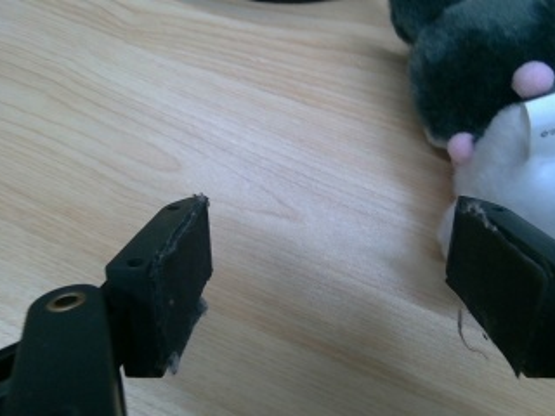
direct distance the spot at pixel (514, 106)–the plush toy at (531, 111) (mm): 26
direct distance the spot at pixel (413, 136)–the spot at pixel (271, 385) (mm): 109
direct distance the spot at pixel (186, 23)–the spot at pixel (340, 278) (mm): 136
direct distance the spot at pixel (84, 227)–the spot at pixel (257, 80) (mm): 91
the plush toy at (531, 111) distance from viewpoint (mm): 86
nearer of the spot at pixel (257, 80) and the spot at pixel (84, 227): spot at pixel (84, 227)
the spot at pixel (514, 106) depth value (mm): 108
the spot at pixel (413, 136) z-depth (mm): 154
